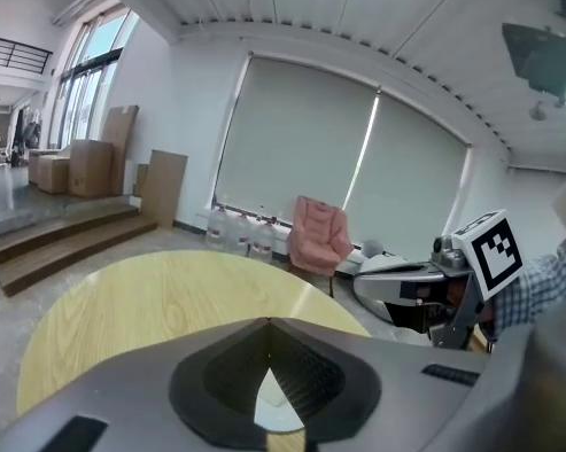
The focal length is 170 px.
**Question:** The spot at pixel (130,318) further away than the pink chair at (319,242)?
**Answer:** nope

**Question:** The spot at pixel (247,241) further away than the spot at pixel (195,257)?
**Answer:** yep

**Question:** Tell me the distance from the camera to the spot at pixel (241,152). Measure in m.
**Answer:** about 1.96 m

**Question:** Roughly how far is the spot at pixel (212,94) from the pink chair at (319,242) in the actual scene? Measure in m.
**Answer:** about 2.10 m

